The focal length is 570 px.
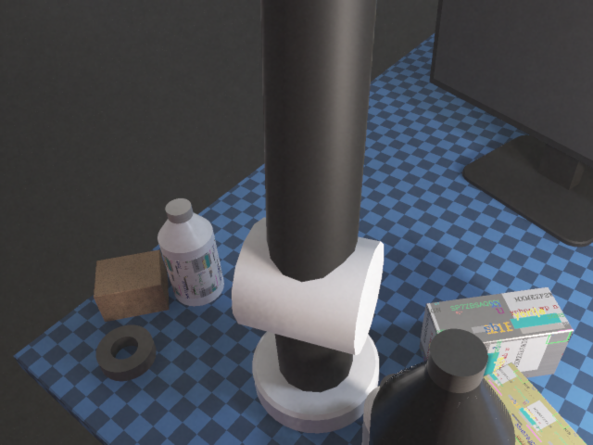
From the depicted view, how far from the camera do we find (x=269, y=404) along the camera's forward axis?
0.60 m

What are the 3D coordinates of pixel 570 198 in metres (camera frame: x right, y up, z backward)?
(0.399, 0.034, -0.830)

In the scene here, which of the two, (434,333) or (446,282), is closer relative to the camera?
(434,333)

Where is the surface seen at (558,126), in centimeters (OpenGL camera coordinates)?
(36.7, 13.5, -80.0)

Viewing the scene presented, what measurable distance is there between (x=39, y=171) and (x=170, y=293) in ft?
6.39

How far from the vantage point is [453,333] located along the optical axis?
311 millimetres

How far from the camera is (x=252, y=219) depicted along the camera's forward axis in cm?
85.1

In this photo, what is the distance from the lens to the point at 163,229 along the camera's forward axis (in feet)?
2.23

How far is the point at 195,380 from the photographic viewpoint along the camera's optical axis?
0.66 m

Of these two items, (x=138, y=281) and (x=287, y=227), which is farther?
(x=138, y=281)

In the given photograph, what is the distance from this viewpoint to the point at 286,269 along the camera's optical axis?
1.604 feet

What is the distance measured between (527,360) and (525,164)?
0.39 metres

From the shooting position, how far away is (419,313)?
70.6 cm

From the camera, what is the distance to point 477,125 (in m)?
1.00

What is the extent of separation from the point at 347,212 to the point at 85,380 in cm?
39.9

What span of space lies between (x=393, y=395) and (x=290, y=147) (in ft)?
0.62

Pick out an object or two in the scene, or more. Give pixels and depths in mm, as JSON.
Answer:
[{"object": "bottle", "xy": [190, 255], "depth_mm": 673}, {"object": "box", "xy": [131, 286], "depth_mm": 700}]

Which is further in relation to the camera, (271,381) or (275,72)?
(271,381)
